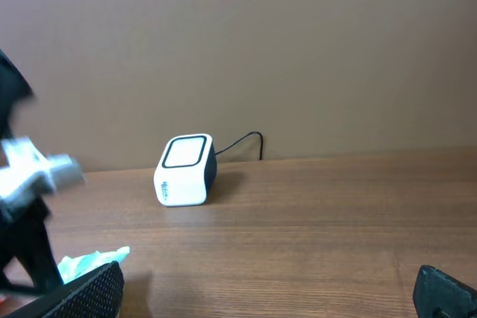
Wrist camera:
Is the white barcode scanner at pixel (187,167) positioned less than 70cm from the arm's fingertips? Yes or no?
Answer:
Yes.
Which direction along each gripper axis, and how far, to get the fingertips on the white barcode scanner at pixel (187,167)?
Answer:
13.7cm left, 13.9cm down, 38.6cm forward.
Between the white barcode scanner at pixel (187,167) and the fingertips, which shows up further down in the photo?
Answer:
The fingertips.
